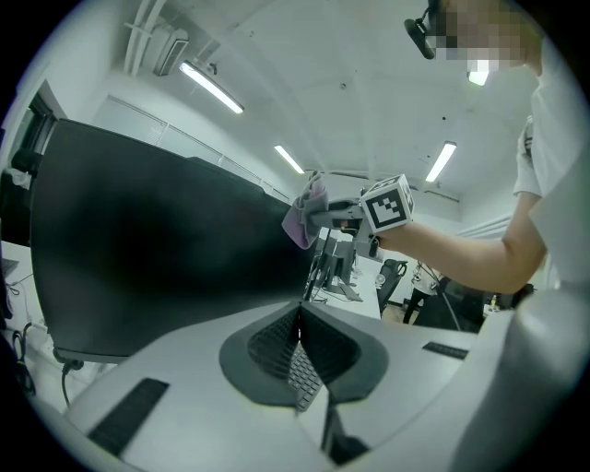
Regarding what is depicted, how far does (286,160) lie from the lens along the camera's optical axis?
13.498ft

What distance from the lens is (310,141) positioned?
3.14 meters

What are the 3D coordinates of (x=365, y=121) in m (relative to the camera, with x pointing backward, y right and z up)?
(-2.090, 1.316, 2.174)

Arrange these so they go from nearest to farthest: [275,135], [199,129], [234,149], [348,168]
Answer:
[199,129] → [234,149] → [275,135] → [348,168]

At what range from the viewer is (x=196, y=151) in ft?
6.49

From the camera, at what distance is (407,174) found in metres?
3.08

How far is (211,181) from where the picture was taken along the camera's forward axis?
172mm

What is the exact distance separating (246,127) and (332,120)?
191.6 cm

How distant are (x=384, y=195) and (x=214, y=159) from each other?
309.3 centimetres

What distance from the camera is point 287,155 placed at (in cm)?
293.2

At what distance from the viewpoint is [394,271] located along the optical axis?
1.21 metres

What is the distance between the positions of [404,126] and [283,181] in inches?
136.61

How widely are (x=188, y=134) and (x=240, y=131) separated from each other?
1.17m

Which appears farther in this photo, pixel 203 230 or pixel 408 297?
pixel 408 297

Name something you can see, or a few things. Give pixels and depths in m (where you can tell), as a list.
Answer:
- monitor (156, 258)
- cloth (303, 217): 0.295 m

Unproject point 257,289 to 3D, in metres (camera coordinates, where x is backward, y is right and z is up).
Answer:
(-0.265, -0.080, -0.114)

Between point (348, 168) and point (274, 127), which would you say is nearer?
point (274, 127)

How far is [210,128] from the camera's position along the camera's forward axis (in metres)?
2.03
